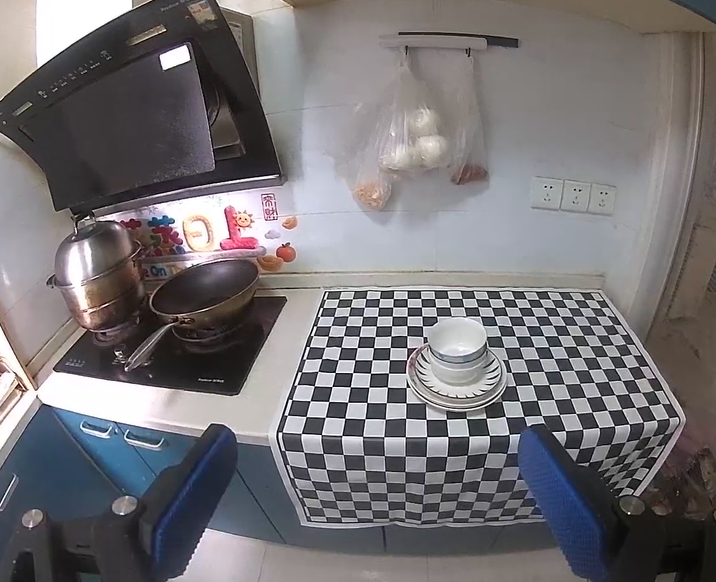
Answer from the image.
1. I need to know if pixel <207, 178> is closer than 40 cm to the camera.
nope
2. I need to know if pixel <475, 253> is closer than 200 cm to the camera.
yep
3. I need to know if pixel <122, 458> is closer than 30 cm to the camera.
nope
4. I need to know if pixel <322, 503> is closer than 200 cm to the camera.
yep
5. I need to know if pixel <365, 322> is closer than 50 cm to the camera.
nope
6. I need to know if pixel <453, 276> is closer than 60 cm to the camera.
nope
